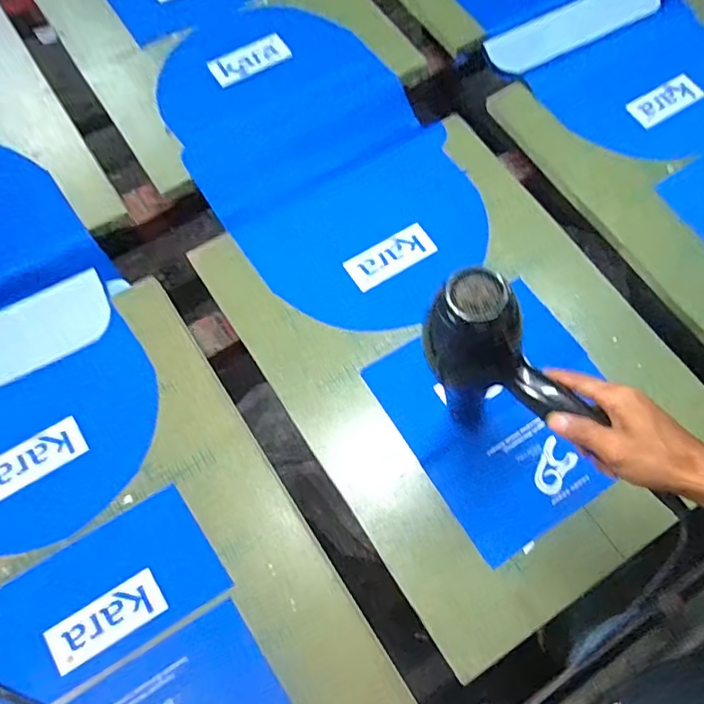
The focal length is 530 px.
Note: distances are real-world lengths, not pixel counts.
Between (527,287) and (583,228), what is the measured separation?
16.8 cm

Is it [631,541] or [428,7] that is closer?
[631,541]

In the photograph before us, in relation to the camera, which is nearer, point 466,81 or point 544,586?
point 544,586

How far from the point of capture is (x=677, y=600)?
1.431 ft

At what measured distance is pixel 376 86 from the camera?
0.89 metres

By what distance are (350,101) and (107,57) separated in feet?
1.22

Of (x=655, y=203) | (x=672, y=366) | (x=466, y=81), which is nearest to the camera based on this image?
(x=672, y=366)

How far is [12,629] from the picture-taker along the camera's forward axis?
60.5 cm

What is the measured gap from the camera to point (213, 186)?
851 millimetres

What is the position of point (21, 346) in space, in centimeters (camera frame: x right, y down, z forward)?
(-40.6, 0.5, 77.7)

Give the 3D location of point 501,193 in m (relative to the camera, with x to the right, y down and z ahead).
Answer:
(0.214, -0.214, 0.745)

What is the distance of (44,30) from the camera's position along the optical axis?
3.427ft

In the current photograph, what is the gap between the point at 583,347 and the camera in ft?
2.09

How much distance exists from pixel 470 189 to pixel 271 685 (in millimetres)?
671

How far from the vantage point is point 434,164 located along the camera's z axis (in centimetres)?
80.6

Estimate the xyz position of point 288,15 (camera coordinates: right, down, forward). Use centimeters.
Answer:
(-7.9, -50.6, 94.6)

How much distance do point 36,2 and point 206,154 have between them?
42.8 cm

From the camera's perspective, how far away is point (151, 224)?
2.924 ft

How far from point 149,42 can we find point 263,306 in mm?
513

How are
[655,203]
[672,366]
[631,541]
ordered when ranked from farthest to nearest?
[655,203] > [672,366] > [631,541]

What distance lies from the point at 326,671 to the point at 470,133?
2.419 ft

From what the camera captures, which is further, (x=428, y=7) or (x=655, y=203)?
(x=428, y=7)

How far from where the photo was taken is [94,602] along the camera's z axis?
0.60m
